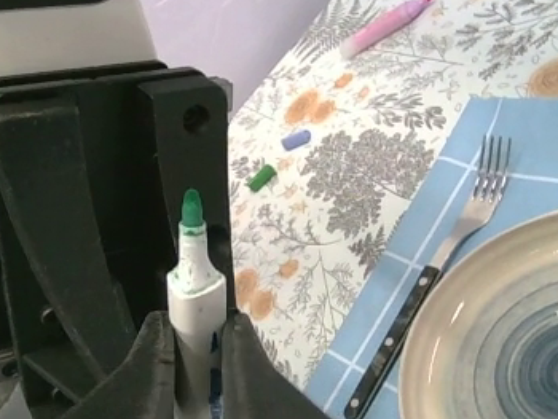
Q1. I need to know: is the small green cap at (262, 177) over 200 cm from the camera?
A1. No.

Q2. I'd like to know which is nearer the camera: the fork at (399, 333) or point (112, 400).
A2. Point (112, 400).

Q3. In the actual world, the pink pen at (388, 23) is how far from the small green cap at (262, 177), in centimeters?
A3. About 19.5 cm.

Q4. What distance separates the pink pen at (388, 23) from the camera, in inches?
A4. About 25.3 in.

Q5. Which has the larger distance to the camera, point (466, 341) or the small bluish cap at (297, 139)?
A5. The small bluish cap at (297, 139).

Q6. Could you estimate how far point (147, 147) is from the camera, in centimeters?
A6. About 16.4 cm.

